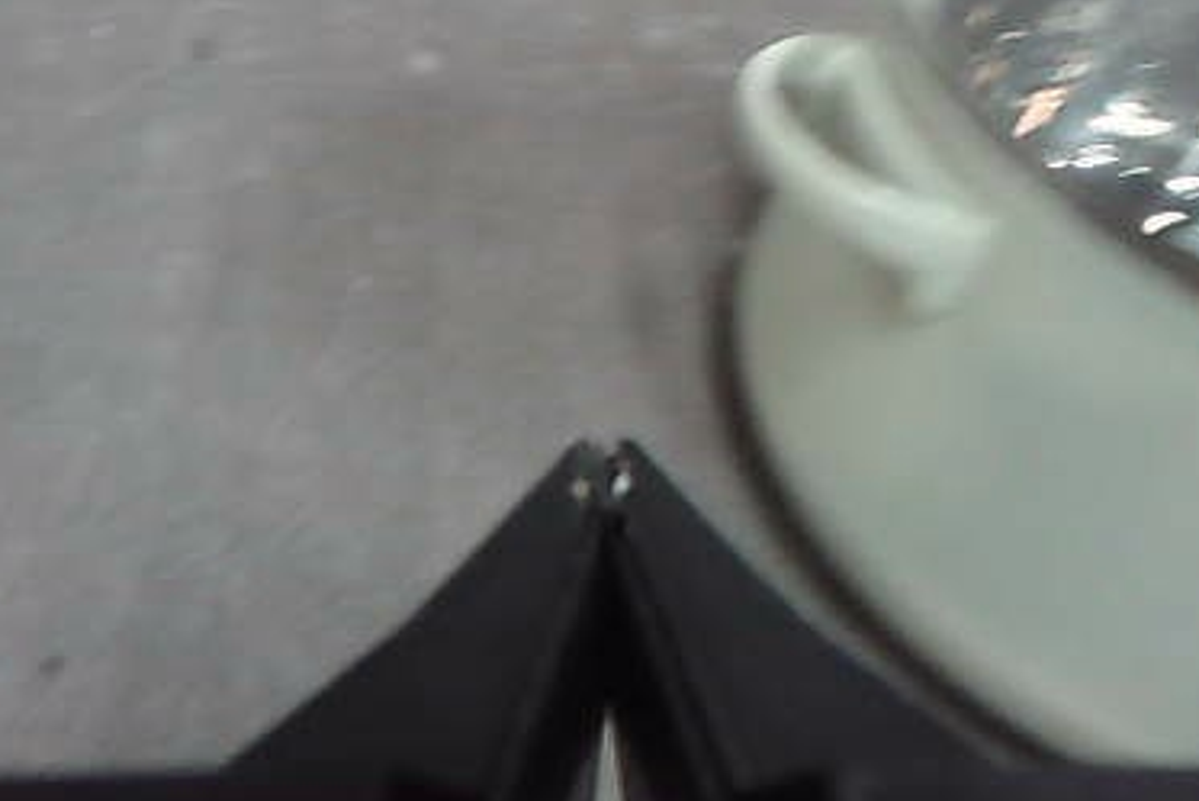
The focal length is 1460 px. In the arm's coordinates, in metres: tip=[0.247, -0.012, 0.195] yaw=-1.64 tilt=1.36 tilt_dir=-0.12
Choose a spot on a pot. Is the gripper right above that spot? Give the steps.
Pot: at (1174, 275)
Going straight down, the gripper lands: below the picture
Gap right in the picture ≈ 0.115 m
Gap up in the picture ≈ 0.118 m
Picture right, in the arm's axes = (cos(yaw), sin(yaw)) = (cos(-1.64), sin(-1.64)) = (-0.069, -0.998)
Picture up, in the arm's axes = (-sin(yaw), cos(yaw)) = (0.998, -0.069)
Move = gap right × picture right + gap up × picture up = 0.115 × (-0.069, -0.998) + 0.118 × (0.998, -0.069) = (0.110, -0.123) m
New position = tip + move = (0.247, -0.012) + (0.110, -0.123) = (0.357, -0.135) m
Distance to move = √(0.110² + (-0.123)²) = 0.165 m
Lined up (within 0.02 m)? 0.165 ≥ 0.02, so no
